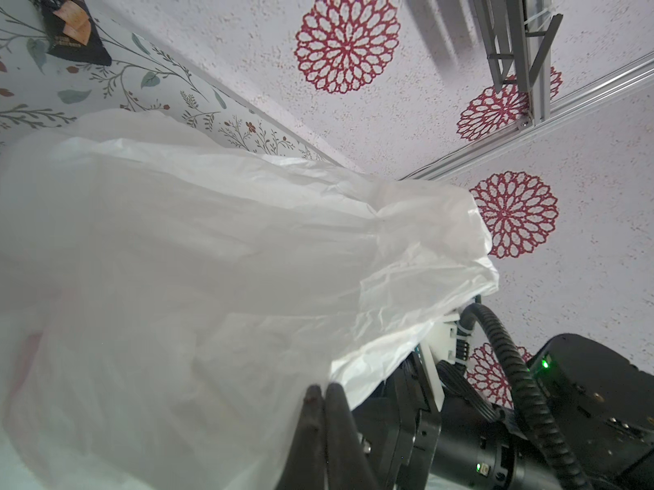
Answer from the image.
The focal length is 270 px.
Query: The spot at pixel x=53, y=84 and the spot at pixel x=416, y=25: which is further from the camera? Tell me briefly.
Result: The spot at pixel x=416, y=25 is further.
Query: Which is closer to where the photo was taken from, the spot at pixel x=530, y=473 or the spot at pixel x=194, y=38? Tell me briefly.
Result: the spot at pixel x=530, y=473
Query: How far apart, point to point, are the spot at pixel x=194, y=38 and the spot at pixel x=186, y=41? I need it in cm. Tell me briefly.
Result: About 1.2 centimeters.
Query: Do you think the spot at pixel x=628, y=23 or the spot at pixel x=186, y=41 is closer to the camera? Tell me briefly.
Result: The spot at pixel x=186, y=41, it seems.
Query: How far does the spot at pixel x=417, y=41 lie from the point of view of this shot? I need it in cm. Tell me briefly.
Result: The camera is 44.6 centimeters from the spot at pixel x=417, y=41.
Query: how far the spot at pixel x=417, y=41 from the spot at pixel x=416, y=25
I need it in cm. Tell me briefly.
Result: Looks like 2.7 centimeters.
